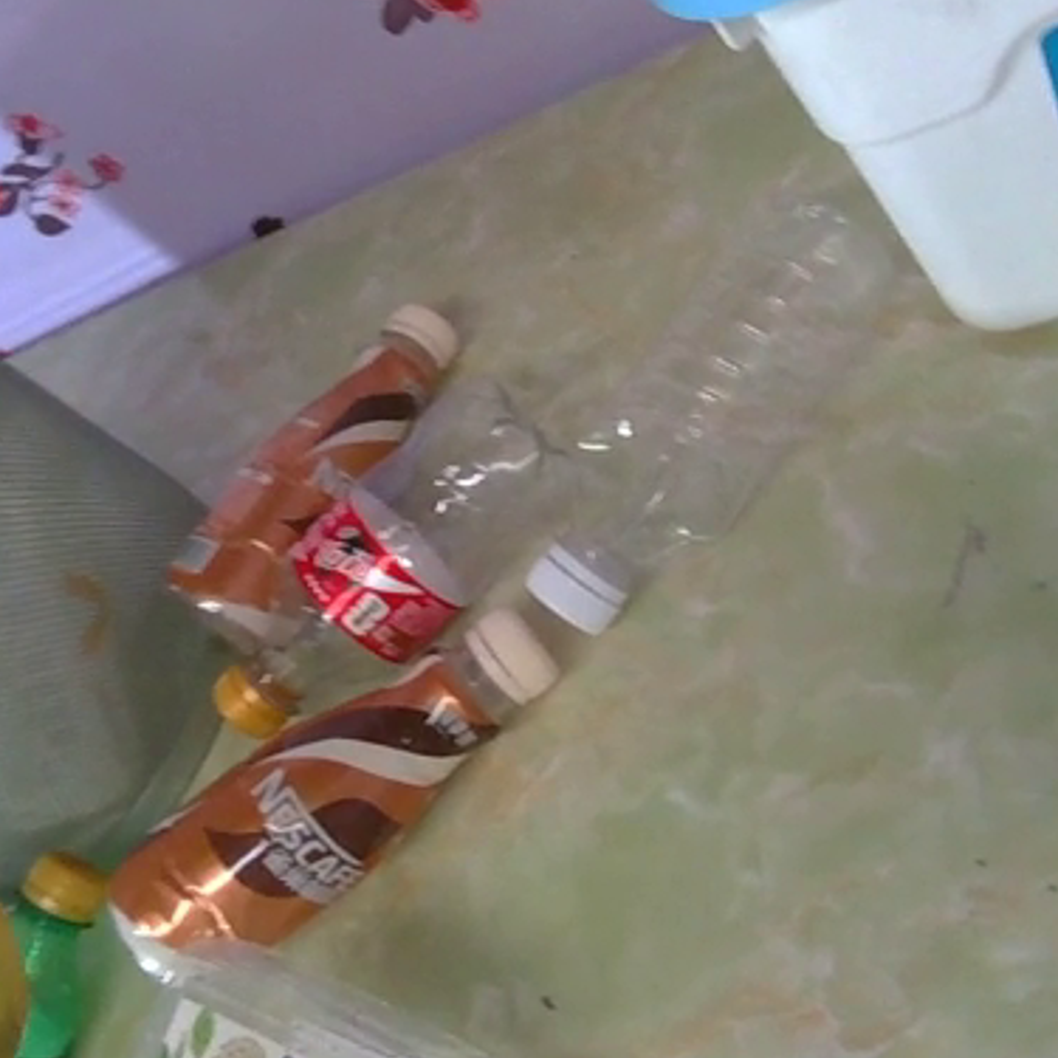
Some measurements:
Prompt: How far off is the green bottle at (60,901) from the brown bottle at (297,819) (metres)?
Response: 0.136m

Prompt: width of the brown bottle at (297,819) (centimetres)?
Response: 5.0cm

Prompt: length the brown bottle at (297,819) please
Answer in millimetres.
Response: 161mm

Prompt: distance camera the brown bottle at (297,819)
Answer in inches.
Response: 13.8in

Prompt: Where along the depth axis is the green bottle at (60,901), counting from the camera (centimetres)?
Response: 41.8cm

